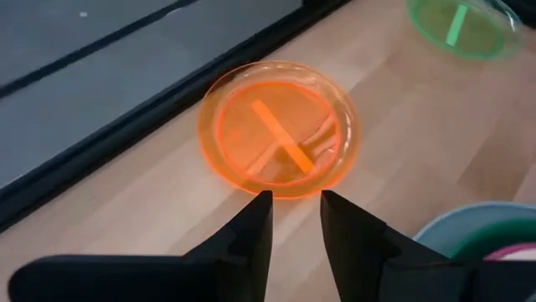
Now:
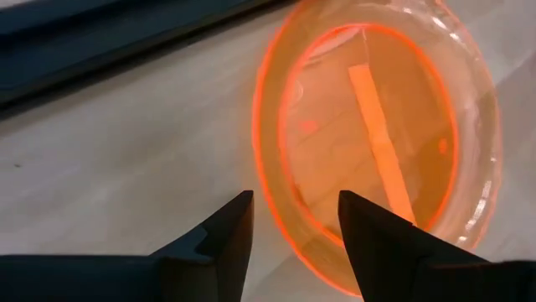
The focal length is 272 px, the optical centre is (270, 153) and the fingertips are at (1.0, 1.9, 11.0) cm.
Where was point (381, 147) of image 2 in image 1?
[279, 134]
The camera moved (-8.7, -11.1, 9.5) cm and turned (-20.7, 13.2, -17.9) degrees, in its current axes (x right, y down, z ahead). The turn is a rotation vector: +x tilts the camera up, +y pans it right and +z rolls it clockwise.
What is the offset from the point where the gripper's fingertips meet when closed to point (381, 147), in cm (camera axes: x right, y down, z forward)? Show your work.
Same point in image 1: (279, 134)
Lens distortion: small
With the camera's turn undone = (279, 134) rotated by (20.7, -13.2, 17.9) degrees = (237, 22)
Shift in x = 237 − 381 = -144 px
Pixels from centre = 237 − 270 = -33 px
Depth = (focal length × move right − pixels from centre × move ahead) / shift = (272 × (-8.7) − (-33) × 9.5) / (-144) = (-2366.4 − (-313.5)) / (-144) = -2052.9 / (-144) = 14.3 cm
Right of the camera = (x − centre x) × depth / focal length = (381 − 270) × 14.3 / 272 = 5.8 cm
Down from the camera = (y − centre y) × depth / focal length = (147 − 153) × 14.3 / 272 = -0.3 cm
Offset = (right, down, depth) − fingertips = (5.8, -0.3, 14.3) − (1.0, 1.9, 11.0) = (4.8, -2.2, 3.3) cm
Between the fingers? no
